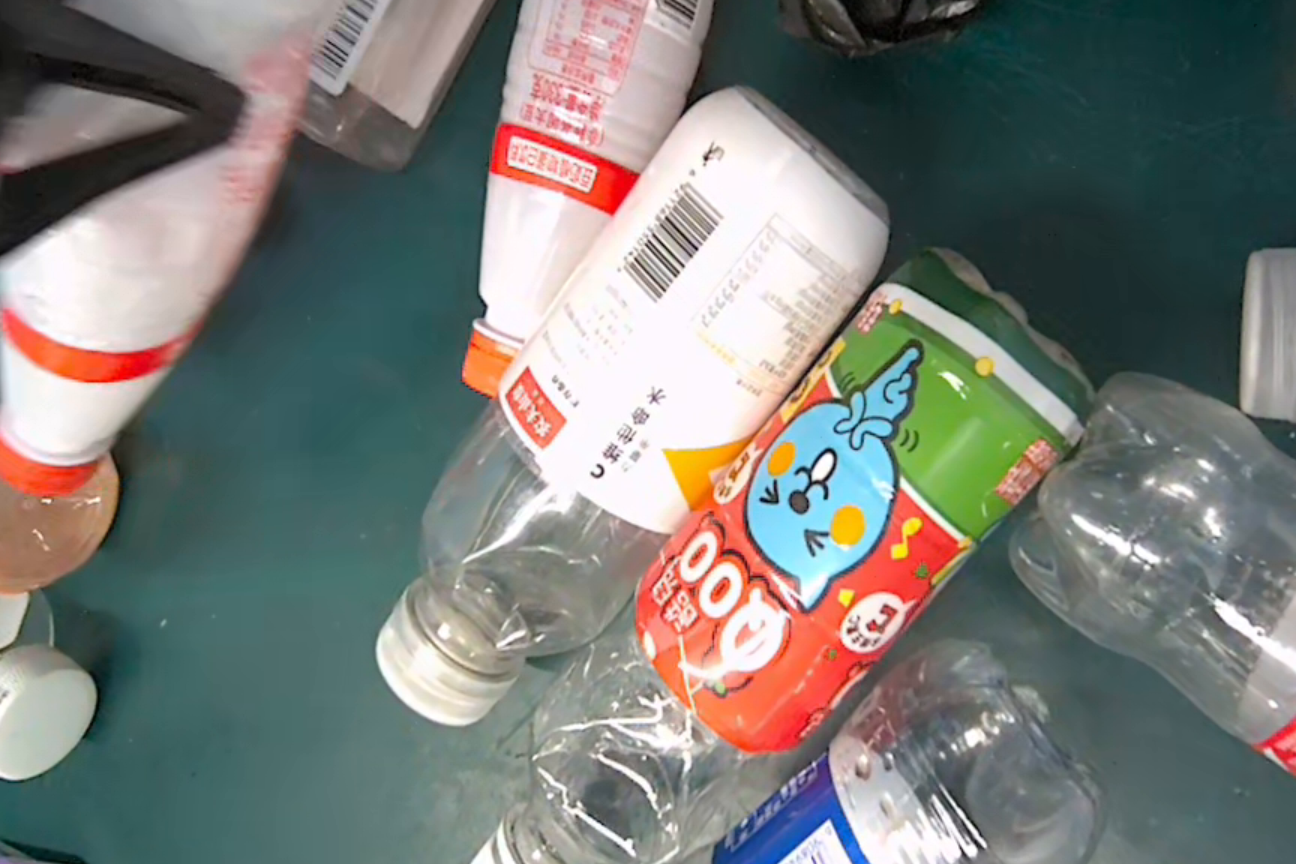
is the red-and-green cartoon label too wide for a gripper opening of 3.9 cm?
a) No
b) Yes
Answer: b
hey, quick one: which side does the red-and-green cartoon label need to scoot toward to be centred horizontally in the picture?
a) left
b) right
Answer: a
